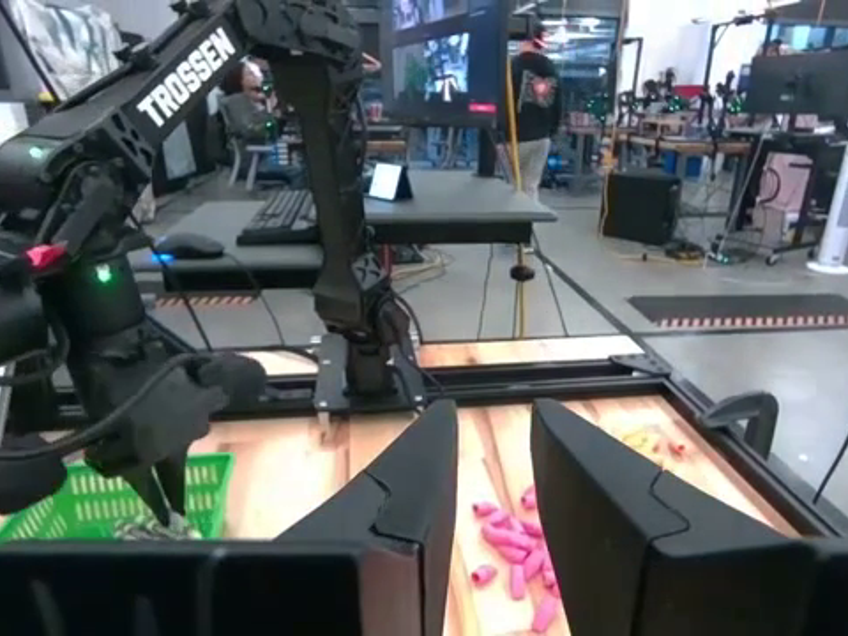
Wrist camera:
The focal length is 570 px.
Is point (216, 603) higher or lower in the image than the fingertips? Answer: In the image, point (216, 603) appears lower than the fingertips.
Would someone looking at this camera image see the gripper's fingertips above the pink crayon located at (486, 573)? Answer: Yes.
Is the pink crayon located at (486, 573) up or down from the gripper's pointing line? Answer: It's down in the gripper's frame.
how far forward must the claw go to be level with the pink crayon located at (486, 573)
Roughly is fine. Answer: 25 centimetres more.
